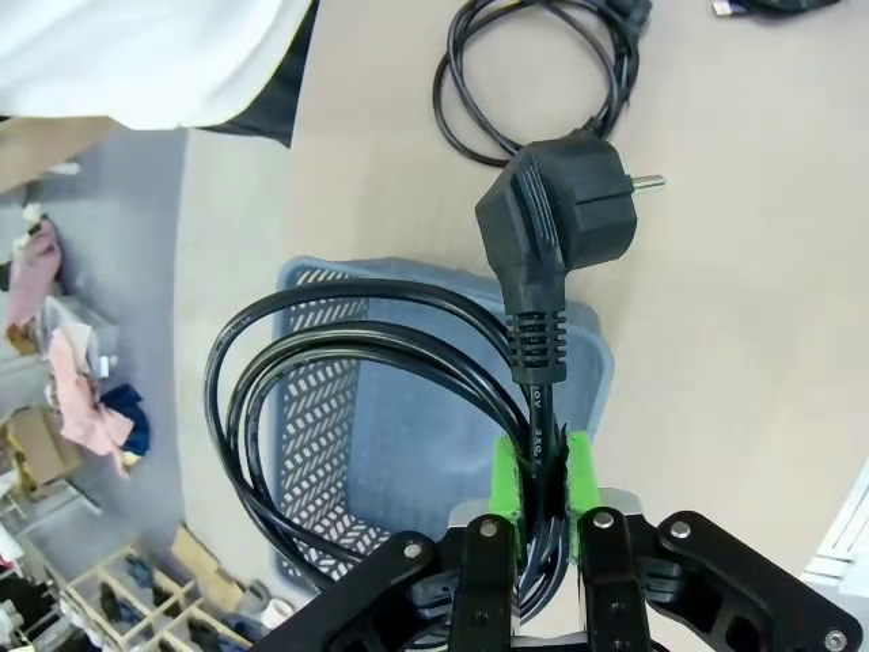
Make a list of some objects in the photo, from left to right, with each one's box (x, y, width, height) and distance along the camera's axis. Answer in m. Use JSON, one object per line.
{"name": "pink cloth", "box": [5, 219, 56, 110], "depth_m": 1.982}
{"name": "cardboard box", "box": [5, 408, 76, 80], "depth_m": 2.280}
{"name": "pink cloth", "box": [48, 329, 85, 145], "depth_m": 1.935}
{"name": "dark blue cloth", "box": [102, 384, 49, 72], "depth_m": 2.029}
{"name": "cardboard box", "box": [171, 526, 72, 87], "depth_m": 2.209}
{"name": "blue plastic basket", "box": [273, 258, 339, 296], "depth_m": 0.484}

